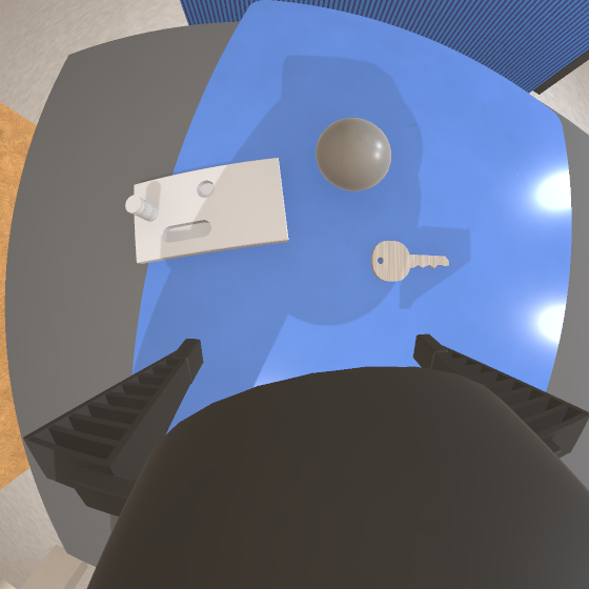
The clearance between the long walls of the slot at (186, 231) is 10mm.
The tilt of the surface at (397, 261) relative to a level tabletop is 0°.
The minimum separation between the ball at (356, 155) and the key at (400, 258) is 33mm.
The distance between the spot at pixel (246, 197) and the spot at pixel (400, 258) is 99mm.
